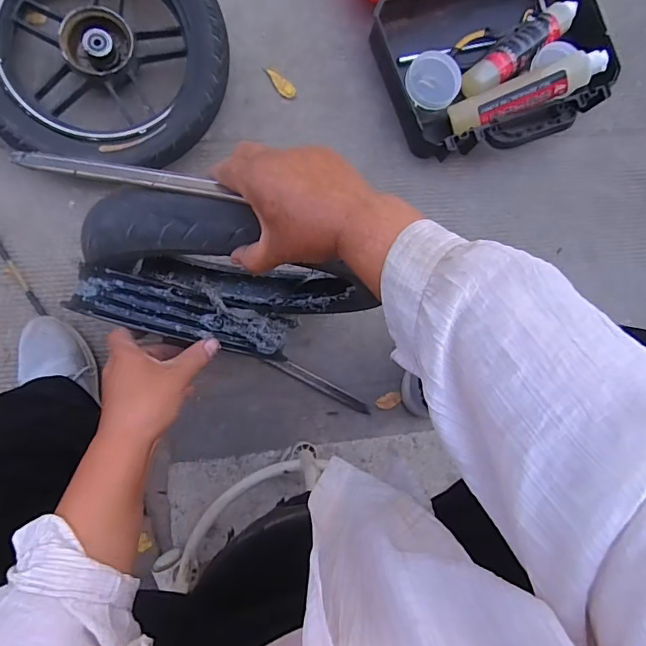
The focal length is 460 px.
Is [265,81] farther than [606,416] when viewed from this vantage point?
Yes

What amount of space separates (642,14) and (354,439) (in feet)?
3.077

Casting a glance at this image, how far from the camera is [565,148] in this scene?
2.632ft

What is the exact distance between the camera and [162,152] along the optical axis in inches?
25.00

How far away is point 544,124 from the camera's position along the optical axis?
28.82 inches

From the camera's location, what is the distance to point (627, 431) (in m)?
0.206

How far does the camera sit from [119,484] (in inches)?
13.10

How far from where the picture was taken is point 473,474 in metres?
0.250

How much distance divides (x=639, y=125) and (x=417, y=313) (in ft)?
2.806

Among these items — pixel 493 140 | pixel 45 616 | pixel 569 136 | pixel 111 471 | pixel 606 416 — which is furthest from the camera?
pixel 569 136

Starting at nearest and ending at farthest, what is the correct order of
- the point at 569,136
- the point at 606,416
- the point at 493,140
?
the point at 606,416, the point at 493,140, the point at 569,136

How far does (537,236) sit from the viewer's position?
80.8 centimetres

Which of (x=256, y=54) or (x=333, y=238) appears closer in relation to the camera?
(x=333, y=238)

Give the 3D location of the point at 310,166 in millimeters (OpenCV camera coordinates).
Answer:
(-9, -110, 324)

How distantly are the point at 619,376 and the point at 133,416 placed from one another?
322 mm

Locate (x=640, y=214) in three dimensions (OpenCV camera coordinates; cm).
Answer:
(58.0, -19.9, 84.5)

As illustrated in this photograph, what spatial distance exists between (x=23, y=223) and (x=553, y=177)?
0.851 meters

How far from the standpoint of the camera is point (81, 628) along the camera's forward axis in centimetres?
27.2

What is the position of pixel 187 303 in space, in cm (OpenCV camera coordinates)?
(-13.2, -1.9, 45.1)

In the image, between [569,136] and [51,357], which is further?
[569,136]

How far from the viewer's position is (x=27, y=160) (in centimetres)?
40.0

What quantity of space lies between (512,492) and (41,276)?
69.3 centimetres

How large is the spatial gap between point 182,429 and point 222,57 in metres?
0.535
